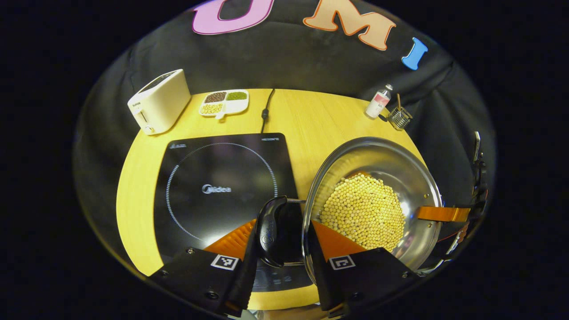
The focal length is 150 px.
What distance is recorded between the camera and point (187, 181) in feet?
0.692

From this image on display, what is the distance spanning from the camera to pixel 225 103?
378 millimetres

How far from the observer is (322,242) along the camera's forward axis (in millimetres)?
90

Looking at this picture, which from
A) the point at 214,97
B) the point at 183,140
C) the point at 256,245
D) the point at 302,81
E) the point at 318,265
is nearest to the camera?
the point at 318,265

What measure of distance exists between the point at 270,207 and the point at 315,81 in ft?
1.734

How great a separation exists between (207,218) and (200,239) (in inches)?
1.76

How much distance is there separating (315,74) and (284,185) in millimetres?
464

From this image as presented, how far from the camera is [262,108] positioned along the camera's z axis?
402 mm

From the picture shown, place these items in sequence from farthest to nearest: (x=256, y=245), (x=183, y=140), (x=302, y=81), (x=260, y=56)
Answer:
(x=302, y=81), (x=260, y=56), (x=183, y=140), (x=256, y=245)

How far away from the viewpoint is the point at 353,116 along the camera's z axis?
458 mm

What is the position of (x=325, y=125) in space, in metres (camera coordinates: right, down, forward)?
(0.123, -0.131, 0.402)

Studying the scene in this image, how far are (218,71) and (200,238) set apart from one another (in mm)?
538

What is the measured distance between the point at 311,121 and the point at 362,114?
0.251 m

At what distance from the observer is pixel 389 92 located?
35.1cm

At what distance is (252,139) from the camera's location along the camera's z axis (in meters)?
0.279

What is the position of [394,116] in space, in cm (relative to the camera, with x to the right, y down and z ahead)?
(49.3, -23.9, 46.4)

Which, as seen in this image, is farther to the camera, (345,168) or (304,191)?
(304,191)

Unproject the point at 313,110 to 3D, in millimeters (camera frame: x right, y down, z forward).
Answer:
(94, -199, 433)

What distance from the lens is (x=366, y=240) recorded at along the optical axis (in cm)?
15.6

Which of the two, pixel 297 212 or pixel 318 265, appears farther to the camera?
pixel 297 212

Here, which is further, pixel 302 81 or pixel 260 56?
pixel 302 81

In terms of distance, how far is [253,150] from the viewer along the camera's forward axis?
265 millimetres

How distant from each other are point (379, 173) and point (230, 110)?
412 mm
